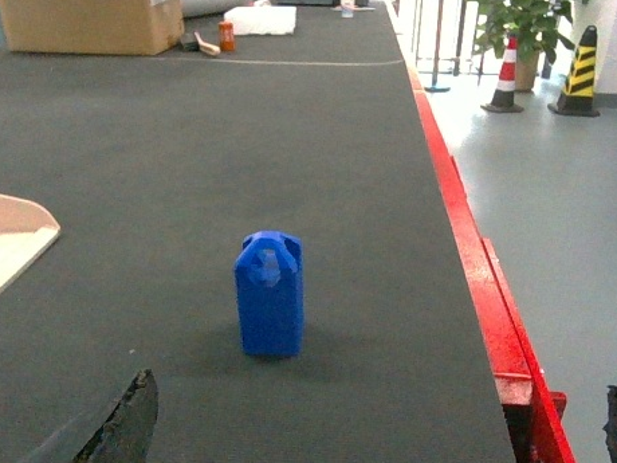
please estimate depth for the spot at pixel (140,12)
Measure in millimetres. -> 1533 millimetres.
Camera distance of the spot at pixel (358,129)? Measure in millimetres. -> 971 millimetres.
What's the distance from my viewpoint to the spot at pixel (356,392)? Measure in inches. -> 15.3 inches.
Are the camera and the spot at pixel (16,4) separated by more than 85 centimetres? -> Yes.
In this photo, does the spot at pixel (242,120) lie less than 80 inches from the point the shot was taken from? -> Yes.
